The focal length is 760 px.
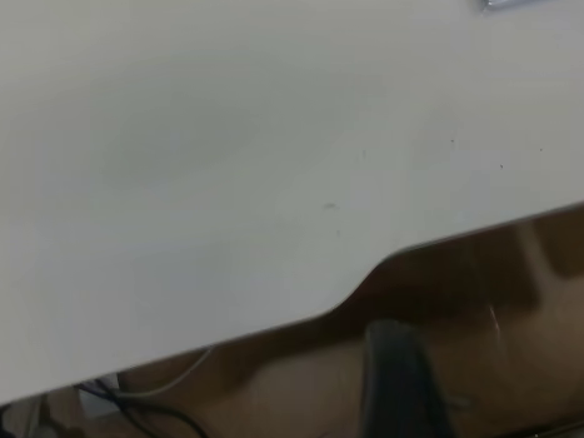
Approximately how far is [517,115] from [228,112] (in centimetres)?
17.8

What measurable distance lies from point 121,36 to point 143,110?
0.05m

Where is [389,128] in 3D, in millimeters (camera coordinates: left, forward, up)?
(-60, 474, 56)

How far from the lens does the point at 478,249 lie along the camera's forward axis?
4.320ft

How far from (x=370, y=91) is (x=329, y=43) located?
1.62 inches

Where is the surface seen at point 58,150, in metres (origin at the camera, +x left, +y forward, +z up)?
(0.143, 0.462, 0.042)

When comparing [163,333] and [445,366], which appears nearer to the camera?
[163,333]

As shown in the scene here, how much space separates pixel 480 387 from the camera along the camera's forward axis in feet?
4.21

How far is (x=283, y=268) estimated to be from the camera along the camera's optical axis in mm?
455

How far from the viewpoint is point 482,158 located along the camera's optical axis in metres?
0.47

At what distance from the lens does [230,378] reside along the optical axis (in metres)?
1.25

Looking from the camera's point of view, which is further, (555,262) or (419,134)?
(555,262)

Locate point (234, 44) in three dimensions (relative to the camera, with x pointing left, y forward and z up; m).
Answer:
(0.036, 0.480, 0.110)

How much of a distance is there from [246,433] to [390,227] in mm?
860

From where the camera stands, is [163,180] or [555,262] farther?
[555,262]

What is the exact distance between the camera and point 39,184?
0.46m

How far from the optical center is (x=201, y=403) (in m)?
1.25

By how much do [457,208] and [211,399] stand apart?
0.87 meters

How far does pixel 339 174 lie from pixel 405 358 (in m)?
0.36

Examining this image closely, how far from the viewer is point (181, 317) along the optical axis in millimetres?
446

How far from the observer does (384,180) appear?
0.47 metres
